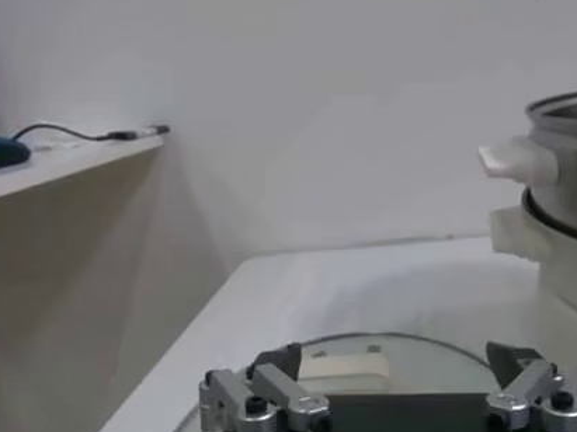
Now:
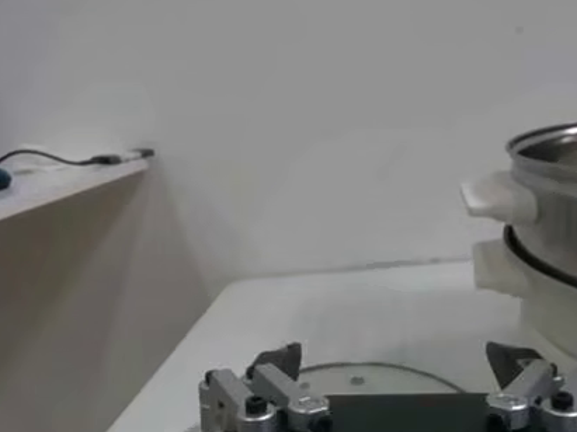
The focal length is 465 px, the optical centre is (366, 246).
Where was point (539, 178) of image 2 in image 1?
[560, 137]
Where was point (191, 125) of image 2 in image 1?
[205, 101]
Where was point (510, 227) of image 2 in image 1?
[529, 192]
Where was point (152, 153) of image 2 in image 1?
[167, 130]
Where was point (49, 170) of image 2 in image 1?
[67, 146]
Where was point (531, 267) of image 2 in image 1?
[551, 228]
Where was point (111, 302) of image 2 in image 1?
[129, 279]
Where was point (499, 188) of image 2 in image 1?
[518, 149]
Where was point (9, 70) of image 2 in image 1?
[25, 48]
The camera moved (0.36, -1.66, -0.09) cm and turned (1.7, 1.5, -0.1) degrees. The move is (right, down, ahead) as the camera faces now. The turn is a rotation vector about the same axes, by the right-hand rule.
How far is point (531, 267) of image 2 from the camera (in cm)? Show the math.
Same point in image 1: (551, 228)
Lens distortion: small
With the camera's turn undone = (551, 228) rotated by (-1.7, -1.5, 0.1) degrees = (537, 242)
Shift in y = 242 − 267 = -25 px
Pixels from centre = 242 − 246 = -4 px
Depth = (focal length × move down − pixels from centre × move ahead) ÷ shift = (465 × (-1.66) − (-4) × (-0.09)) ÷ (-25) = (-771.9 − 0.36) ÷ (-25) = -772.26 ÷ (-25) = 30.9 cm
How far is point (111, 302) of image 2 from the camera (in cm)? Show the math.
Same point in image 1: (129, 279)
Lens distortion: small
With the camera's turn undone = (129, 279) rotated by (-1.7, -1.5, 0.1) degrees = (113, 293)
Shift in y = 293 − 302 = -9 px, too small to triangulate
Estimated depth ≈ 78.6 cm
